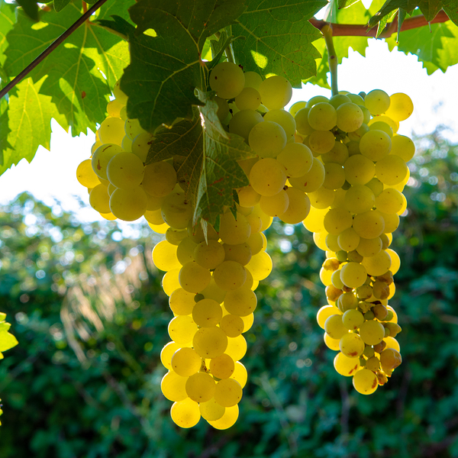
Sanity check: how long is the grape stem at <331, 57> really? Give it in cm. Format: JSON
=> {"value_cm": 4.2}
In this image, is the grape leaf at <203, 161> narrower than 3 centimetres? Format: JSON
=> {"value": false}
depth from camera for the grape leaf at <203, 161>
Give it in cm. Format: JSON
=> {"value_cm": 28.1}
